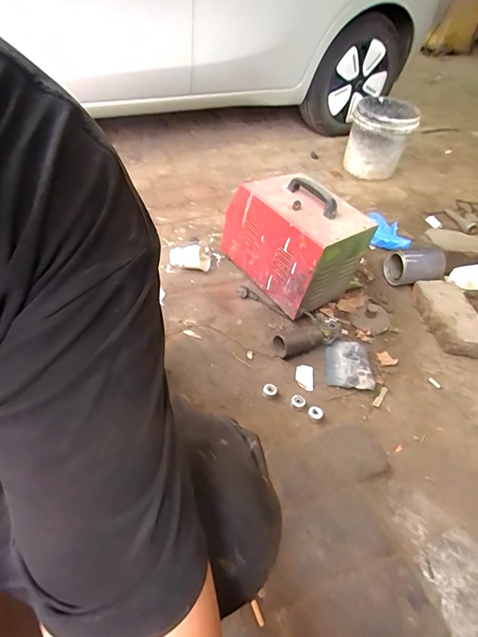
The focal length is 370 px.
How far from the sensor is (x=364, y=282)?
1146 mm

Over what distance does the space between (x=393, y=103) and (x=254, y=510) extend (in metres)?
1.67

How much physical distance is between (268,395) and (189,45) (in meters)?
1.32

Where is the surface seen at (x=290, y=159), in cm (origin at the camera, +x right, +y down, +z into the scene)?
(24.3, -75.4, 174.2)

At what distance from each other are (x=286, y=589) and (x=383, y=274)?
0.89 meters

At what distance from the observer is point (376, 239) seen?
48.87 inches

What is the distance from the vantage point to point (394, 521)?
26.56 inches

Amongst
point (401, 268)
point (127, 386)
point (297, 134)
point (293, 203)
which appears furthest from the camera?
point (297, 134)

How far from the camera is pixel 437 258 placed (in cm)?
106.4

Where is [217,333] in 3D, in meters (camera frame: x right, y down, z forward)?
(-0.056, 0.039, 0.953)

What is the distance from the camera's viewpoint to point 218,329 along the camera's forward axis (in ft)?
3.21

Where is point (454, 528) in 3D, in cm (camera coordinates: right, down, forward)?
(39.1, 38.2, 66.6)

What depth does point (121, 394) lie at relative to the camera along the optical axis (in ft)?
0.59

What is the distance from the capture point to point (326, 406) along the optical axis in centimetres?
82.4

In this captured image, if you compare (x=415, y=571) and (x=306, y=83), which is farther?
(x=306, y=83)

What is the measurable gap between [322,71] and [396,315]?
1.48 m

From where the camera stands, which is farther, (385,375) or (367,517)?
(385,375)

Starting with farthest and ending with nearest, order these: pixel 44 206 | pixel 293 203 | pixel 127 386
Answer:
pixel 293 203, pixel 127 386, pixel 44 206

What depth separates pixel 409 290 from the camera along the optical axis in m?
1.07

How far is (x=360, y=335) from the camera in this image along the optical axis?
995 mm

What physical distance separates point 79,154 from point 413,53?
8.866ft

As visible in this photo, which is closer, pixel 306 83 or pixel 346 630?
pixel 346 630

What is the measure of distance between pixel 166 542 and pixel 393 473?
678 mm
